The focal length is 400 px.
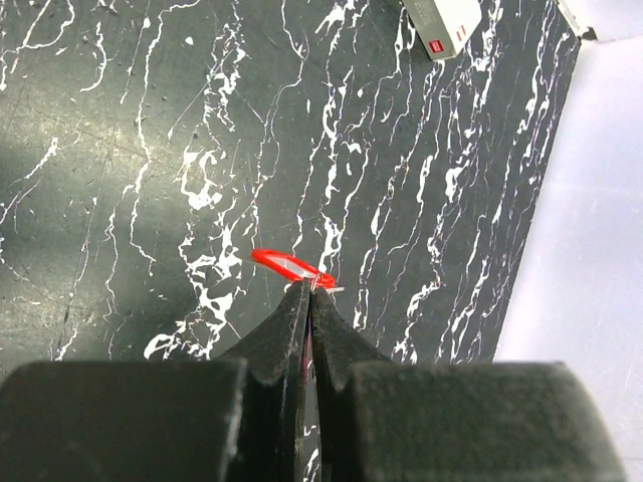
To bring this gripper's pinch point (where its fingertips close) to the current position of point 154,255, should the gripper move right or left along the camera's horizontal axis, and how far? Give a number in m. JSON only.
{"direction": "left", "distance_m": 0.106}

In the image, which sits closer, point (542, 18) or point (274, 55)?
point (274, 55)

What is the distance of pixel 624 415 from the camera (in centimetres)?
52.9

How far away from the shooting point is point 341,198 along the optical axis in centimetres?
35.9

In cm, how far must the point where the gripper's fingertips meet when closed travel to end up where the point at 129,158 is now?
16.5

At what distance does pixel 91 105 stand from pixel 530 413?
0.262 meters

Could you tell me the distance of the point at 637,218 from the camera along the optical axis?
21.86 inches

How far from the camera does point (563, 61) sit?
580mm

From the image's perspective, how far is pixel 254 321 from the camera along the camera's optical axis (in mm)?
325

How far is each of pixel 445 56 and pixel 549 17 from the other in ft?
0.892

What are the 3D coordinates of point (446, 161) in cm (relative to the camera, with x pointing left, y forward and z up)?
(-15.0, 44.7, 9.4)

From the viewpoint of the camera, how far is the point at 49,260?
22.8 centimetres

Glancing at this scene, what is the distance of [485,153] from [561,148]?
0.744ft

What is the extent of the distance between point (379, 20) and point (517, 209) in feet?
1.195

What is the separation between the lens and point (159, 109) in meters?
0.250

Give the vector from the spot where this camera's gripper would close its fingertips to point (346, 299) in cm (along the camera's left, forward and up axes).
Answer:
(-3.3, 23.8, -3.6)

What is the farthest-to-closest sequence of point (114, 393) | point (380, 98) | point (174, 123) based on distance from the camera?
point (380, 98) → point (174, 123) → point (114, 393)

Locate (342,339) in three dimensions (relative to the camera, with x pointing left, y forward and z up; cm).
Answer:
(-0.6, 9.1, -2.2)

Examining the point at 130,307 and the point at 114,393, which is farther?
the point at 130,307

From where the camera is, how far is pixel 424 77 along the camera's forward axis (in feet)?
1.310

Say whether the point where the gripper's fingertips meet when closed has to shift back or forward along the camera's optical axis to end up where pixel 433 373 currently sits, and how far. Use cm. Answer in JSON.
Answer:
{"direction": "back", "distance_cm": 11.6}

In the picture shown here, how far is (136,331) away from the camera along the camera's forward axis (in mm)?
267

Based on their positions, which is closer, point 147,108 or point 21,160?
point 21,160

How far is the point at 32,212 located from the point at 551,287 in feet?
2.207

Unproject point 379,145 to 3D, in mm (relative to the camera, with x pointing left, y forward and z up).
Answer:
(-62, 377, 94)

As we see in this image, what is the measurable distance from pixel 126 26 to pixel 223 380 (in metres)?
0.262

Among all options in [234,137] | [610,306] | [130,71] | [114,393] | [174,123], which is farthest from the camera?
[610,306]
